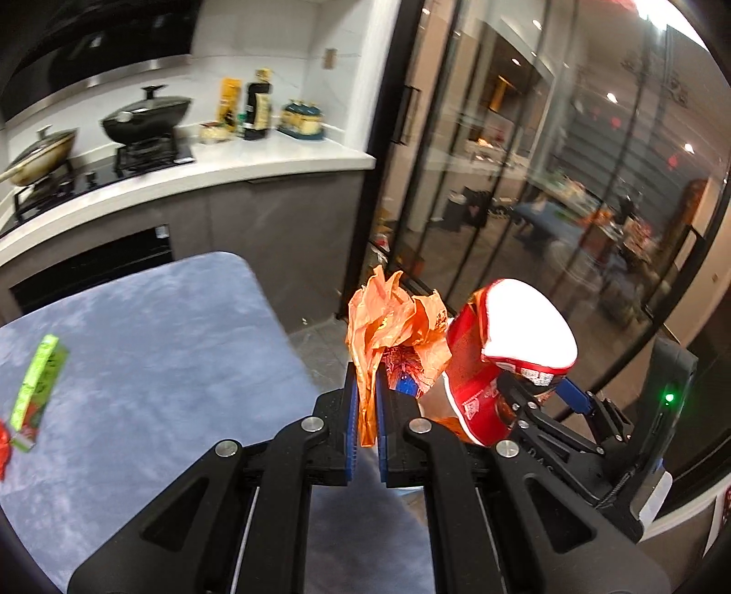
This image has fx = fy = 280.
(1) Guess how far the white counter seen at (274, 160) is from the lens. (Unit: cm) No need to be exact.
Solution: 66
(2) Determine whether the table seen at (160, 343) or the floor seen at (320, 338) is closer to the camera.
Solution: table
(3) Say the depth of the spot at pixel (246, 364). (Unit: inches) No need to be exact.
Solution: 12
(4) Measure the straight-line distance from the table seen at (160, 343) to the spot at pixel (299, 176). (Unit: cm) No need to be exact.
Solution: 61
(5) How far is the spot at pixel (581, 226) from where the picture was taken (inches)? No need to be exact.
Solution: 18
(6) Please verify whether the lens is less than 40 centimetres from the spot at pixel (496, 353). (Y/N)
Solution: Y.
